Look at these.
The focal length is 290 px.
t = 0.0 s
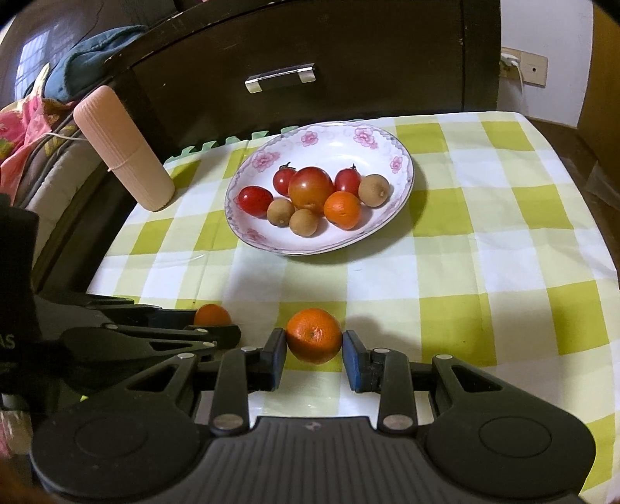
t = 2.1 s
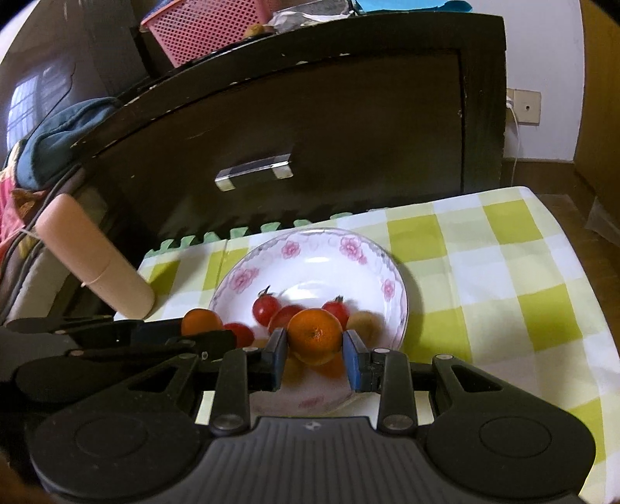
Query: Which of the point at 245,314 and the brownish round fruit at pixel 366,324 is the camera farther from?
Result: point at 245,314
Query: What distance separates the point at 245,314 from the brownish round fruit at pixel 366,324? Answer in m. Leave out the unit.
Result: 0.123
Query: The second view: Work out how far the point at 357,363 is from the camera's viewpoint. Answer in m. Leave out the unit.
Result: 0.102
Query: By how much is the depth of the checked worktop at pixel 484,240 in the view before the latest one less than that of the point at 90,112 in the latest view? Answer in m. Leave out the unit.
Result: 0.119
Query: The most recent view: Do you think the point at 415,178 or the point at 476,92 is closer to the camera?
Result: point at 476,92
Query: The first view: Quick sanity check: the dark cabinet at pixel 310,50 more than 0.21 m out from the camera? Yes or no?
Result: yes
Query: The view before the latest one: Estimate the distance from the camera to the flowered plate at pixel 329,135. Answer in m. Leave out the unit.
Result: 0.301
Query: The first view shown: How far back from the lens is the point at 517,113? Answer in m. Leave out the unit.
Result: 0.262
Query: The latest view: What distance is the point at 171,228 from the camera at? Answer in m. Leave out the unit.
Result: 0.396
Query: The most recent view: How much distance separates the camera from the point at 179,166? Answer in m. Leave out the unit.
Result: 0.309
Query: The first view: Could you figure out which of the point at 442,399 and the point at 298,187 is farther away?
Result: point at 298,187
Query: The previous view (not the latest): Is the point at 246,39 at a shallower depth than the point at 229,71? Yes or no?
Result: yes
